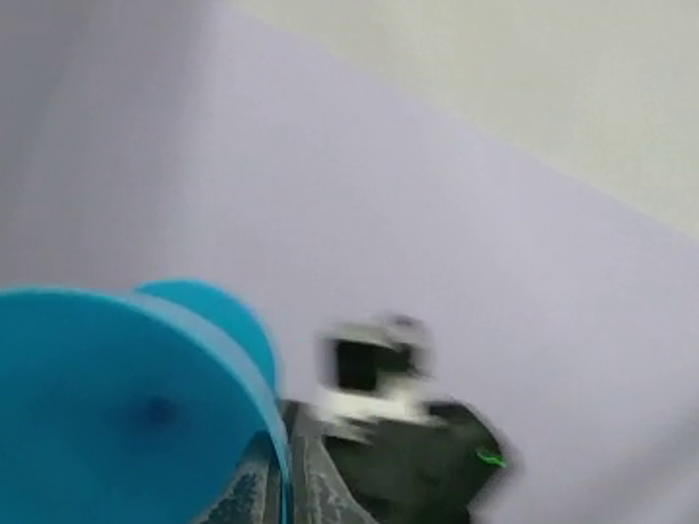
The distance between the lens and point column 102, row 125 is forty-one inches.
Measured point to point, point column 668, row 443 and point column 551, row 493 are five inches apart.
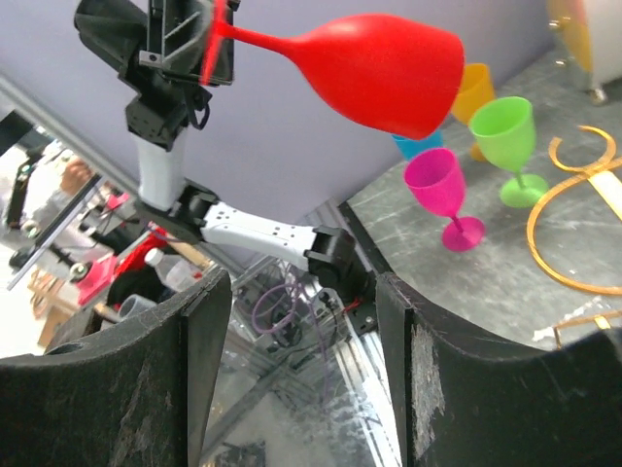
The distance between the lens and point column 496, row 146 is twenty-two inches.
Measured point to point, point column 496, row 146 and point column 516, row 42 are eighteen inches apart.
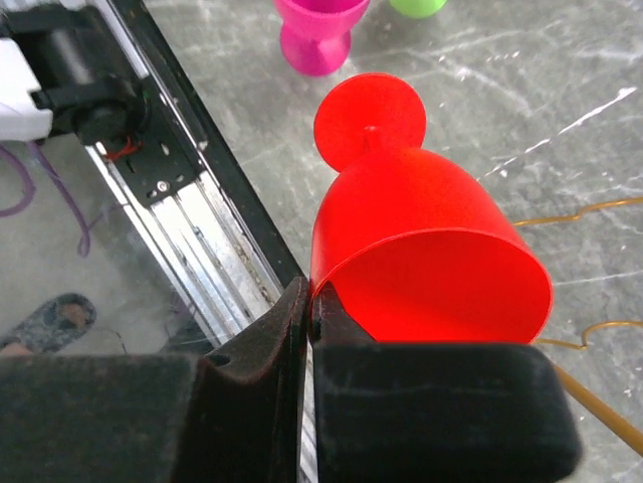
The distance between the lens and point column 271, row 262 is eighteen inches.
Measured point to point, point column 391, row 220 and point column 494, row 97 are fifteen inches apart.
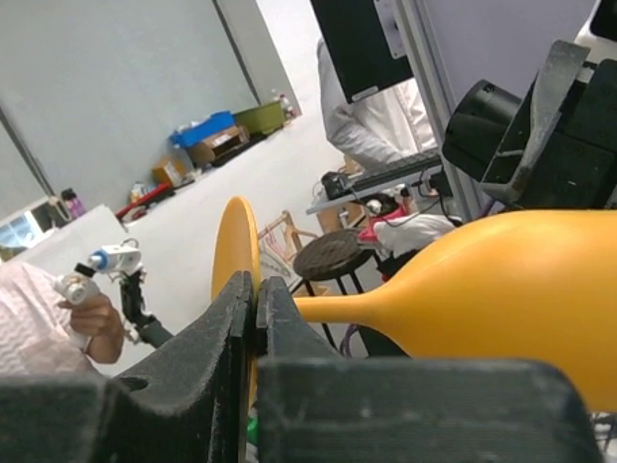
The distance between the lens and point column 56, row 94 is ninety-six inches.
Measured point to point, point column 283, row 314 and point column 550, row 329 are four inches apart.
